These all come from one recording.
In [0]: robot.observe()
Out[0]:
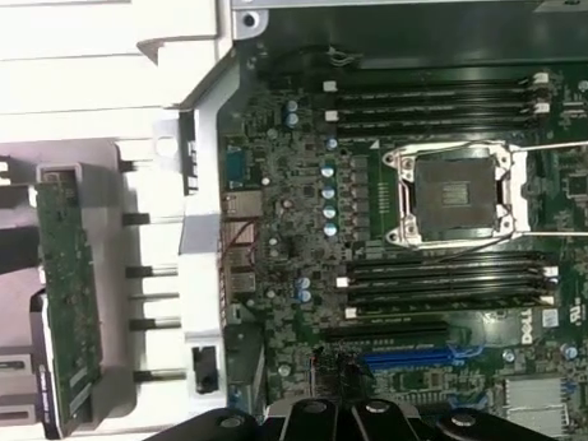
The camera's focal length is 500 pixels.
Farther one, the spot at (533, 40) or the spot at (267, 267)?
Comparing how far the spot at (533, 40) and the spot at (267, 267) are from the camera, the farther is the spot at (267, 267).
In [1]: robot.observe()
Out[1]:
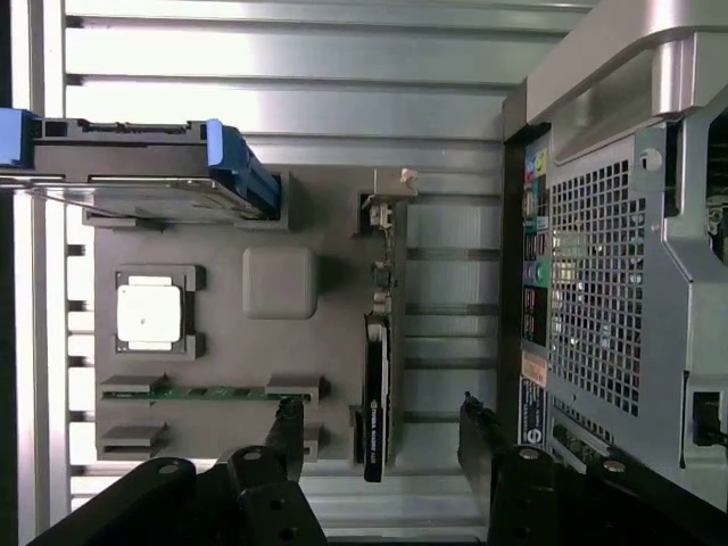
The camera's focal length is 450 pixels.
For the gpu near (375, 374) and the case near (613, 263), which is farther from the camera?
Seen from the camera, of the gpu near (375, 374) and the case near (613, 263) the further one is the gpu.
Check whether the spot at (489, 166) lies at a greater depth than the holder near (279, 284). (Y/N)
Y
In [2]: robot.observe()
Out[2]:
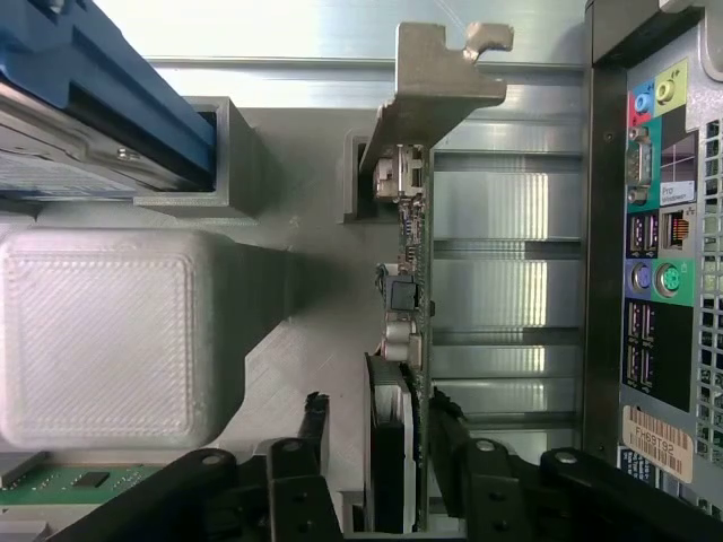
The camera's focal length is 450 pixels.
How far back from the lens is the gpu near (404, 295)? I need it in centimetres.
In this image, the depth of the gpu near (404, 295) is roughly 12.4 centimeters.
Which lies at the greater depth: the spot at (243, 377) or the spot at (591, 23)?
Between the spot at (243, 377) and the spot at (591, 23), the object deeper in the scene is the spot at (591, 23).
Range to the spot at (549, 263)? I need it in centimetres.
Looking through the camera, the spot at (549, 263) is about 20.3 centimeters away.
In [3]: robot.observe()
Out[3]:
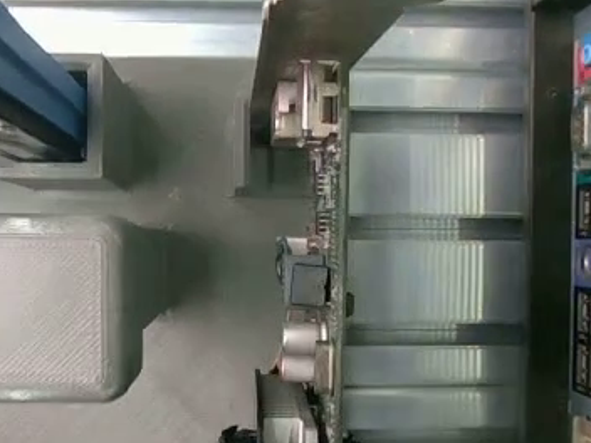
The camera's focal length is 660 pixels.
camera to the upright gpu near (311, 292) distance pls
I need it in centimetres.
The camera is separated from the upright gpu near (311, 292) by 13.4 centimeters.
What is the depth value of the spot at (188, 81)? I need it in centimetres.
Relative to the camera, the spot at (188, 81) sits at a depth of 24.0 centimeters.
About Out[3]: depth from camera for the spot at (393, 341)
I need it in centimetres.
The distance from the camera to the spot at (393, 341) is 24.8 centimeters.
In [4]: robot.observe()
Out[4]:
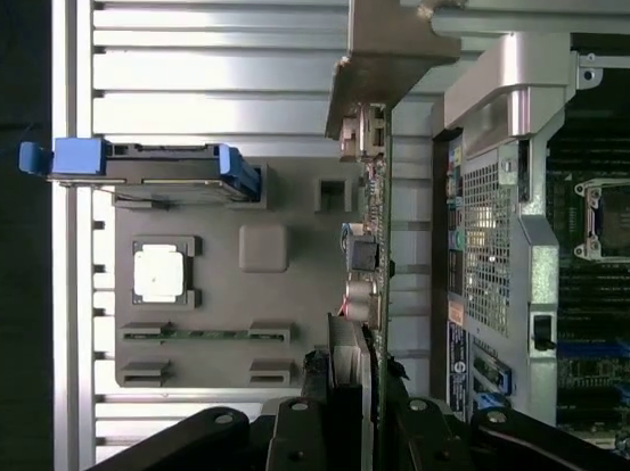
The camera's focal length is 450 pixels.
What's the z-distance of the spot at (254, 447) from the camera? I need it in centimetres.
The distance between the lens and the spot at (254, 447) is 9.8 centimeters.
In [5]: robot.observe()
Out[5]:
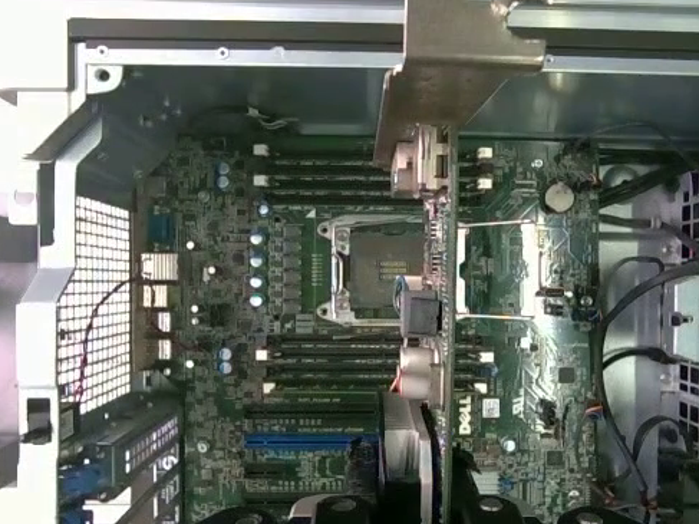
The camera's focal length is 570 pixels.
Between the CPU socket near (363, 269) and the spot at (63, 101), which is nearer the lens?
Out of the spot at (63, 101) and the CPU socket near (363, 269), closest to the camera is the spot at (63, 101).
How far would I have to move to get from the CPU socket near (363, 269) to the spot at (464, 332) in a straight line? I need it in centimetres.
In the real scene, the CPU socket near (363, 269) and the spot at (464, 332) are separated by 8.1 centimeters, point to point.
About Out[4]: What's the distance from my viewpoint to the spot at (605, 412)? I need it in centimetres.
Relative to the camera, the spot at (605, 412) sits at a depth of 39.2 centimeters.
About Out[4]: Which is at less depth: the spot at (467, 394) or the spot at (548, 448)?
Of the spot at (467, 394) and the spot at (548, 448), the lower depth value goes to the spot at (548, 448).
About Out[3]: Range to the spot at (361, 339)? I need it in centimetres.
The spot at (361, 339) has a depth from the camera of 24.7 centimeters.
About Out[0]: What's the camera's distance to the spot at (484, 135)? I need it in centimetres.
The spot at (484, 135) is at a depth of 35.2 centimeters.
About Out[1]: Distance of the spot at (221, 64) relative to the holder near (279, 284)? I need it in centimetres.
The holder near (279, 284) and the spot at (221, 64) are 22.0 centimeters apart.
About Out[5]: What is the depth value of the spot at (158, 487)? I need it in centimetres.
Measured from the camera, the spot at (158, 487) is 34.0 centimeters away.
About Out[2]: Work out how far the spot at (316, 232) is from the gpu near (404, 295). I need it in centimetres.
The vector from the spot at (316, 232) to the gpu near (404, 295) has a length of 8.1 centimeters.
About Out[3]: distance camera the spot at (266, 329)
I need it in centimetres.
The photo places the spot at (266, 329) at a depth of 23.9 centimeters.
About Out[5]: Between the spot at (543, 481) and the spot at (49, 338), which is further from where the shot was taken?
Between the spot at (543, 481) and the spot at (49, 338), the one that lies farther from the camera is the spot at (543, 481).
